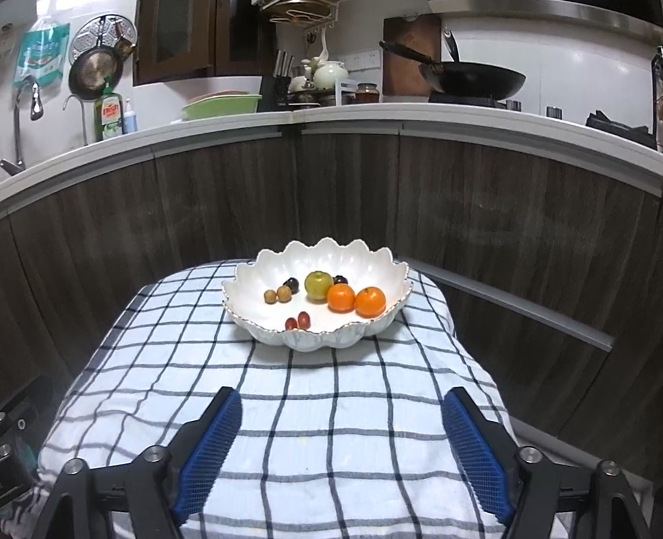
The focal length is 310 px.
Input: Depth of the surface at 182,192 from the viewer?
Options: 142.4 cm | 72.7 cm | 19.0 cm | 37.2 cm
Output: 72.7 cm
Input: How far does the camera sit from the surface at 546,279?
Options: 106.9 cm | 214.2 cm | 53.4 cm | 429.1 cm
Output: 53.4 cm
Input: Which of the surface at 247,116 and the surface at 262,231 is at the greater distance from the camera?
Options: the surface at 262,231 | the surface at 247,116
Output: the surface at 262,231
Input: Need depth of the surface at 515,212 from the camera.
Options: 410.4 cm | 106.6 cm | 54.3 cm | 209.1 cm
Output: 54.3 cm
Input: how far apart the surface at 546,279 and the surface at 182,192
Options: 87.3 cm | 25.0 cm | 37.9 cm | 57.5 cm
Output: 87.3 cm
